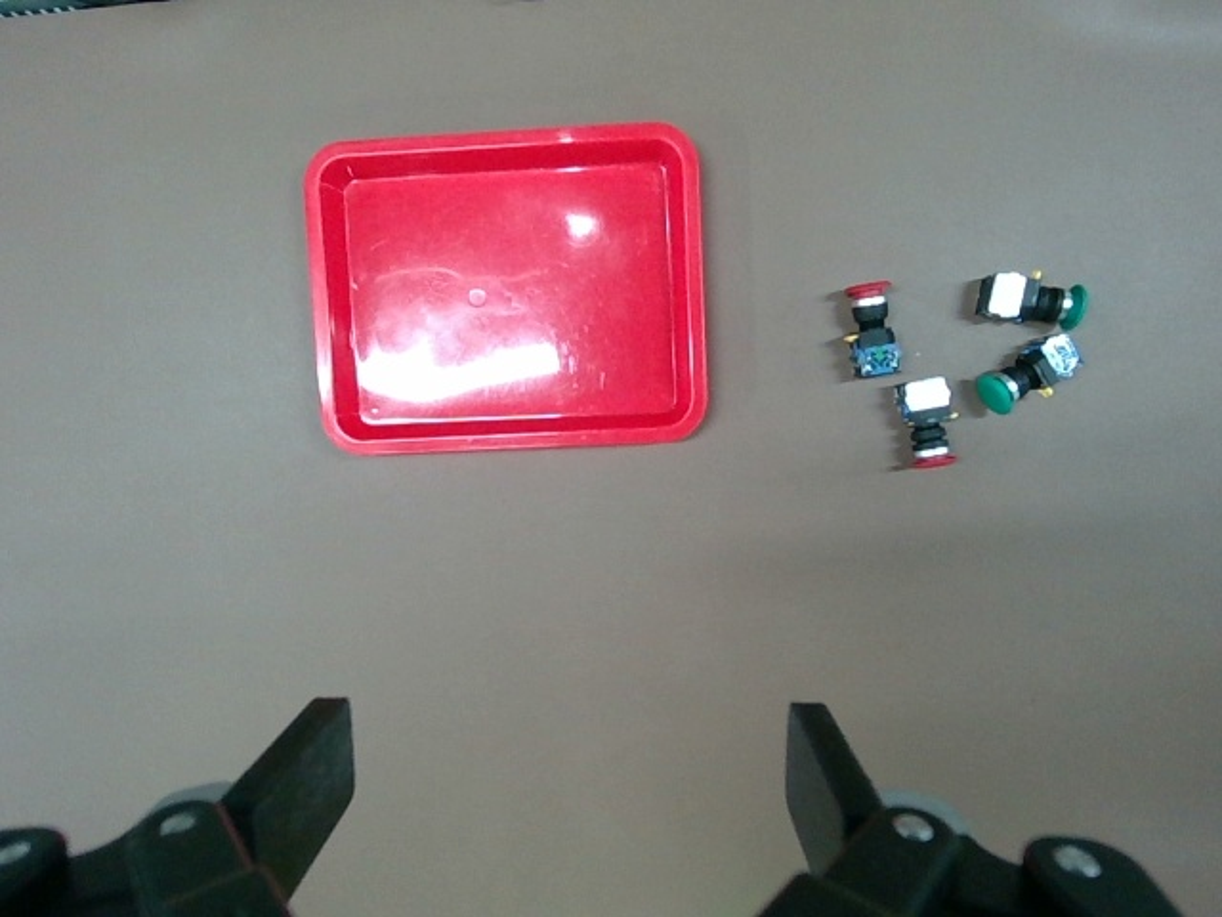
The red tray at (506, 281) appears at a camera distance of 65.1 cm.
The red tray at (506, 281) is roughly 33.0 cm across.
